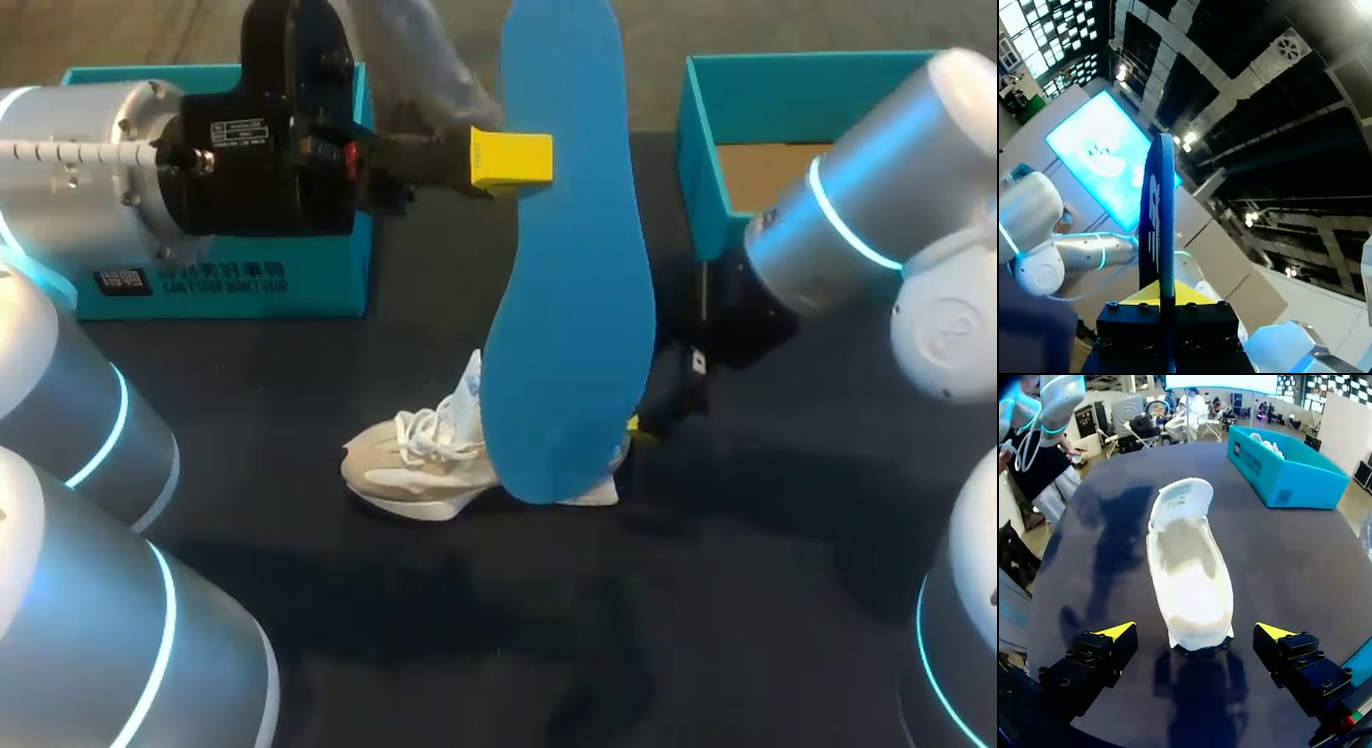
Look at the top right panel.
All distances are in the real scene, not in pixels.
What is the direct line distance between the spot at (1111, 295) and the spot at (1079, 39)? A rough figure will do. 994 centimetres
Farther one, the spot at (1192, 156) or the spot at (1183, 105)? the spot at (1192, 156)
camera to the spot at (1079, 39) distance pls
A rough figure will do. 707 centimetres
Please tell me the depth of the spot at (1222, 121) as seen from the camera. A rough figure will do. 734 centimetres
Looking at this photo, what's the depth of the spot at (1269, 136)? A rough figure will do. 637 centimetres
